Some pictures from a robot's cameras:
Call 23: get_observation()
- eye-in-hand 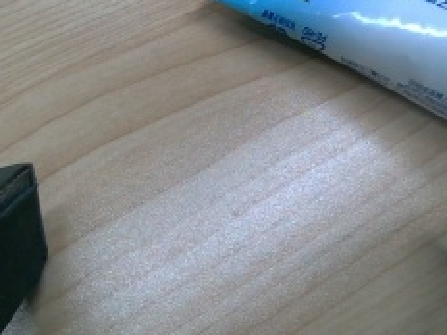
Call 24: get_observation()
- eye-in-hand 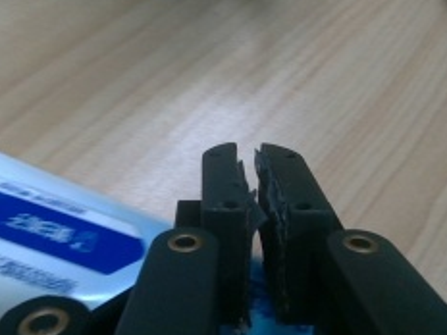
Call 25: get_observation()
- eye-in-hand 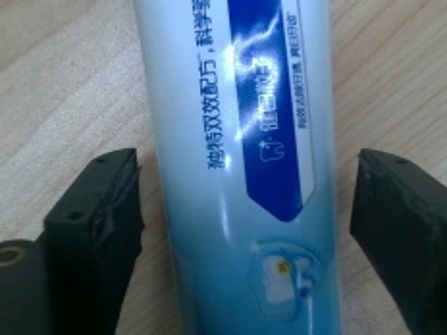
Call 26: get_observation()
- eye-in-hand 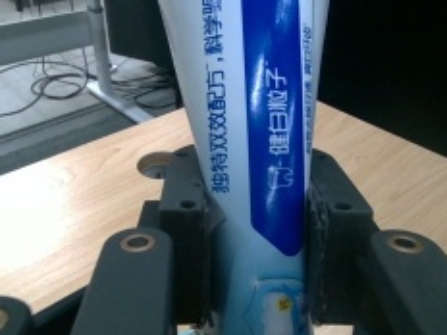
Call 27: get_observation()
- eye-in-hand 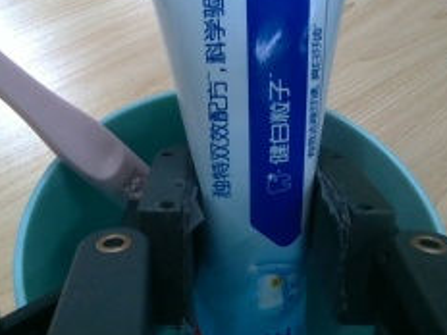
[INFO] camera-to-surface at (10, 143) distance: 0.23 m
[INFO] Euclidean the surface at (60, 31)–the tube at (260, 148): 0.27 m
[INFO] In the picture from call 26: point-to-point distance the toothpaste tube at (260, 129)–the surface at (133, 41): 1.77 m
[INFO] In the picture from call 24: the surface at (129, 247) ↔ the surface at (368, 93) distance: 0.12 m
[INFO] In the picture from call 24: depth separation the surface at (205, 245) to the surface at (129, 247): 0.02 m
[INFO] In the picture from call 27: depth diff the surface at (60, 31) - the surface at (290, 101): 0.23 m
